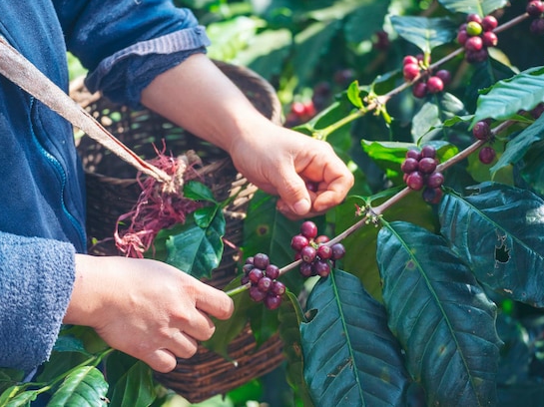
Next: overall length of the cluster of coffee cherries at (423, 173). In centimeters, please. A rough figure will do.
I'd put the cluster of coffee cherries at (423, 173) at 5 cm.
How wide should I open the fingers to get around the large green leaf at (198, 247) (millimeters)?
About 57 mm, judging by the image.
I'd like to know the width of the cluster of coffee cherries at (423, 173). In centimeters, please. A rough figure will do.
I'd put it at 3 cm.
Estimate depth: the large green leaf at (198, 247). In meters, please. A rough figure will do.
The depth is 0.95 m.
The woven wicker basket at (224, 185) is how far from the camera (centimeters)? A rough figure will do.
103 cm, roughly.
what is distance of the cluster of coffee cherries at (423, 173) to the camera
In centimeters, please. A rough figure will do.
About 92 cm from the camera.
